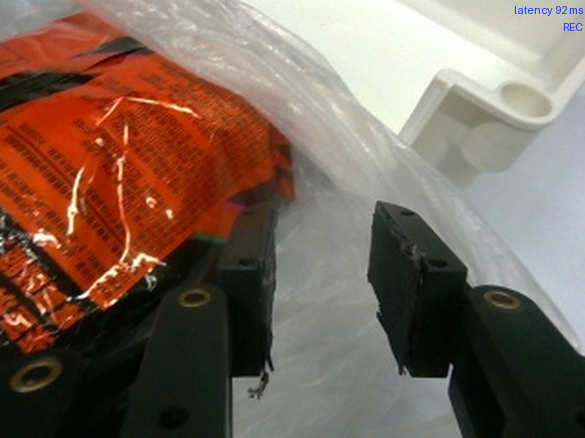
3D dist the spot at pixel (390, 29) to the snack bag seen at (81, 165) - 0.24 m.
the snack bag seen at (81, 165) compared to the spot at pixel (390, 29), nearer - The snack bag seen at (81, 165).
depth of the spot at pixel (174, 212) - 0.12 m.
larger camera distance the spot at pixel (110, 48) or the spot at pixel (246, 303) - The spot at pixel (110, 48).
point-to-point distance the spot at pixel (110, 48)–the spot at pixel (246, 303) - 0.12 m.
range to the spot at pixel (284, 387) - 0.15 m.
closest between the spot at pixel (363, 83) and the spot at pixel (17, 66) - The spot at pixel (17, 66).
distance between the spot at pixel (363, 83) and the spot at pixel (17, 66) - 0.18 m.
